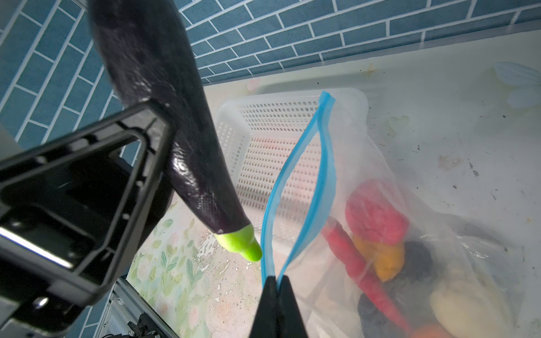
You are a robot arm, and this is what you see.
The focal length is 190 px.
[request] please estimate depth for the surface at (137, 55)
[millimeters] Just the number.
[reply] 78
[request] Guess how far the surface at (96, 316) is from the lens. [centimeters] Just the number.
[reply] 63.7
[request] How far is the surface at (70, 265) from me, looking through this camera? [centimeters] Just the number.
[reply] 7.9
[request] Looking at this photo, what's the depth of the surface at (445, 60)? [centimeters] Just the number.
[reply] 35.4
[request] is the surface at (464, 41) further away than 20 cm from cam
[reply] Yes
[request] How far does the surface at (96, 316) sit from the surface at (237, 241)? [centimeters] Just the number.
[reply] 87.8
